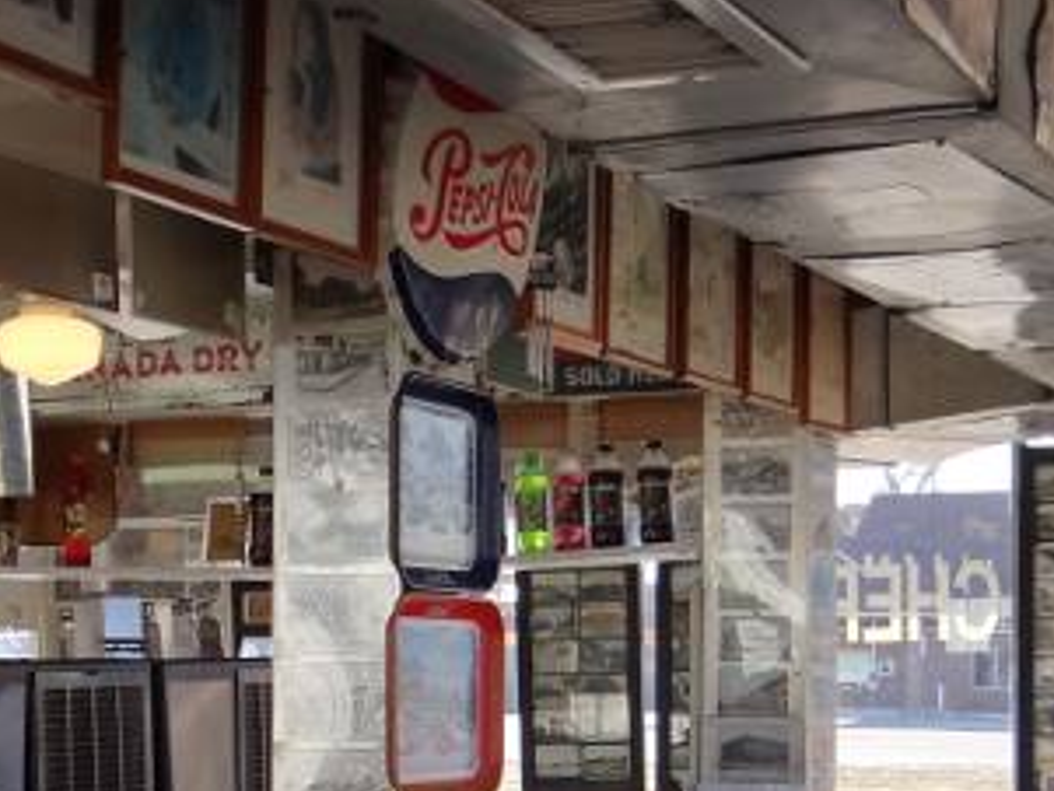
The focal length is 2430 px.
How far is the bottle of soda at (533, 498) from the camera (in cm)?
718.8
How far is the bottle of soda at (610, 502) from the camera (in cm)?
703.1
